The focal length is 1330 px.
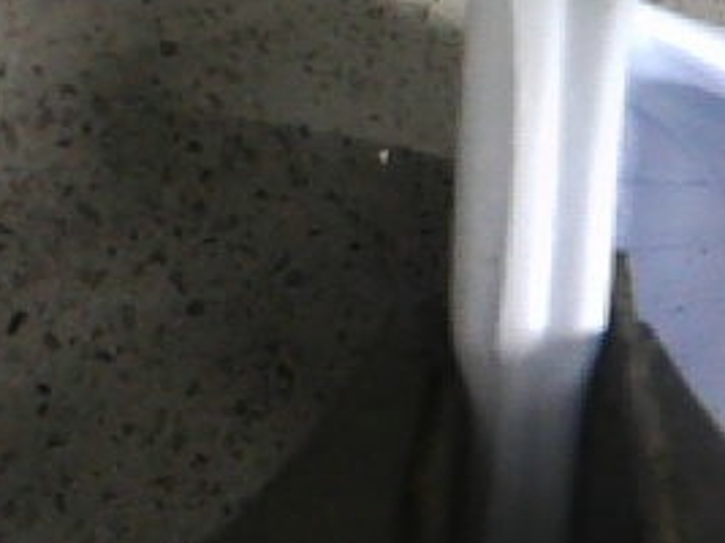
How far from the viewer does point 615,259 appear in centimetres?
12.7

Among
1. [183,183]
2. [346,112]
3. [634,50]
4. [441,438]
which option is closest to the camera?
[441,438]

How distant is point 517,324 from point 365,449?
0.94 inches

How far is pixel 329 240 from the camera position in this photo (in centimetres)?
19.9

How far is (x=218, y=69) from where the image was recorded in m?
0.18

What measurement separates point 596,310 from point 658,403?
1.6 centimetres

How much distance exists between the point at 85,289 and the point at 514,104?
0.07 metres

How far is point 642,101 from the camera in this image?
0.18m

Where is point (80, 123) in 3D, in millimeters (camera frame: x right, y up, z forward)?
(-34, 18, 168)

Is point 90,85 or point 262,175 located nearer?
point 90,85

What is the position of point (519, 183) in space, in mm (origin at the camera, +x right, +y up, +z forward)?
(14, 8, 116)

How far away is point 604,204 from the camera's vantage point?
0.385ft

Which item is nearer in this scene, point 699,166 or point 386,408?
point 386,408

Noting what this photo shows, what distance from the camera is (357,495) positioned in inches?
3.44

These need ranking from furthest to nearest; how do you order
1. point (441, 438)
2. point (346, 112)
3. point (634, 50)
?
point (346, 112) > point (634, 50) > point (441, 438)

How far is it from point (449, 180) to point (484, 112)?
0.10m

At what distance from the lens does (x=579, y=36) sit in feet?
0.40

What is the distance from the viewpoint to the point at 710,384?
19.2cm

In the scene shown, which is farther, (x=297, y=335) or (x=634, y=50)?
(x=297, y=335)

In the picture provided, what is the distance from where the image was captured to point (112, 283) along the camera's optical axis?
0.558 feet

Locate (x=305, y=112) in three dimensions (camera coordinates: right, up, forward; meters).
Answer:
(-0.008, 0.023, 0.198)

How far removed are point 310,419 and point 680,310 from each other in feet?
0.18

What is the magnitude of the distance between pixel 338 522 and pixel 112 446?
9.0cm
